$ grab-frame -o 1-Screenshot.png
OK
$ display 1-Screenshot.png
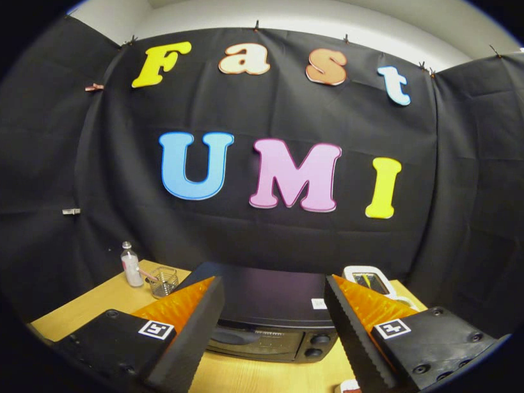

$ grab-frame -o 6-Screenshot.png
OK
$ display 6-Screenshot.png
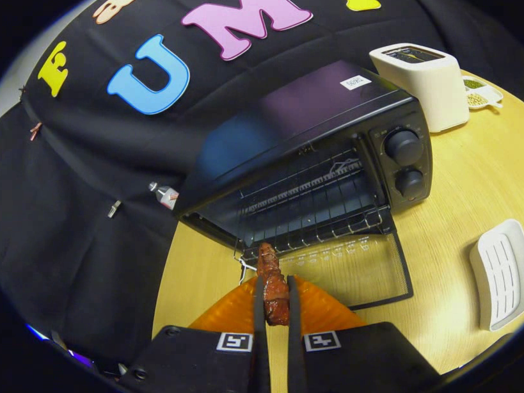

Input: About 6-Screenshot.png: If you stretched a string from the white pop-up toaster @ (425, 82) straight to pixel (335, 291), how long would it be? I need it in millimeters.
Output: 370 millimetres
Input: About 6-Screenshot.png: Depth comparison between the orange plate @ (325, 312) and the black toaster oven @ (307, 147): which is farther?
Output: the black toaster oven
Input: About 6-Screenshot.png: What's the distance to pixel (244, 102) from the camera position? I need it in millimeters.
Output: 628 millimetres
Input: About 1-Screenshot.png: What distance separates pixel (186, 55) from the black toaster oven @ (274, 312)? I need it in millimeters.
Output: 1165 millimetres
